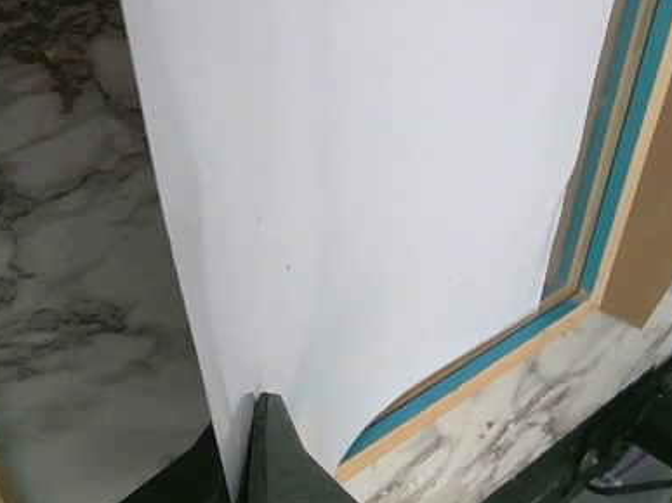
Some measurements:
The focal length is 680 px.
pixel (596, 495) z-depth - 68.5 centimetres
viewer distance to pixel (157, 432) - 23.8 centimetres
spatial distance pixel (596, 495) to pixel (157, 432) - 58.4 centimetres
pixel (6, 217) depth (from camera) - 16.9 centimetres
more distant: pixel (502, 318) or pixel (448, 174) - pixel (502, 318)
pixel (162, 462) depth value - 24.7 centimetres
